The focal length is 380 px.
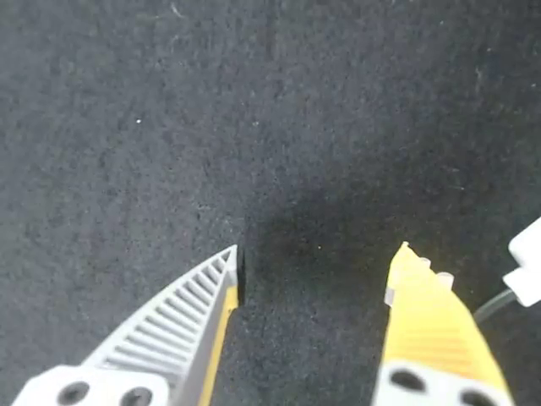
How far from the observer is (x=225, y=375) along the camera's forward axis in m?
0.146

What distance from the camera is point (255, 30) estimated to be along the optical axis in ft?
0.405

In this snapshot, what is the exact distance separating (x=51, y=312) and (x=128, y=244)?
0.135ft

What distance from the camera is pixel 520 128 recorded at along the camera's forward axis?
0.125 metres

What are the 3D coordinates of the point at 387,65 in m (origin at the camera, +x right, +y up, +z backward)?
(0.040, 0.042, -0.124)

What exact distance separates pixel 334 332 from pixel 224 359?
42 millimetres

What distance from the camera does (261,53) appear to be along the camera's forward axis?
12.5cm

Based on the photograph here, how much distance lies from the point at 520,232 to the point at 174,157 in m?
0.121

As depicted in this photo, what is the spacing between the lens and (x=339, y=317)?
140mm

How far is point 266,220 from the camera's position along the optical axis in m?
0.134

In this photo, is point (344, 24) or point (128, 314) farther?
point (128, 314)

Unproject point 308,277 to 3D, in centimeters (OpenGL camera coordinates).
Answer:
(1.7, -2.8, -13.7)

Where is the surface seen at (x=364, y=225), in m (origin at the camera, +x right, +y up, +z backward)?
(0.036, -0.009, -0.133)

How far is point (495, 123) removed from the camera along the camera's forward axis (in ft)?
0.411

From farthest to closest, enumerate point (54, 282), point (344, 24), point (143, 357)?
point (54, 282), point (344, 24), point (143, 357)

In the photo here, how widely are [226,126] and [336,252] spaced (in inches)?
2.27

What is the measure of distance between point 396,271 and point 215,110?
7.6 cm

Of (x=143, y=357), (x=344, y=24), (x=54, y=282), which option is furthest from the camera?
(x=54, y=282)

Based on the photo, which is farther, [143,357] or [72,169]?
[72,169]

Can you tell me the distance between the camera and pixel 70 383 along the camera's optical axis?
0.071 meters

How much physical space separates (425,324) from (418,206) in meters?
0.051

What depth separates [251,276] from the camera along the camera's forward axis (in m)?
0.138
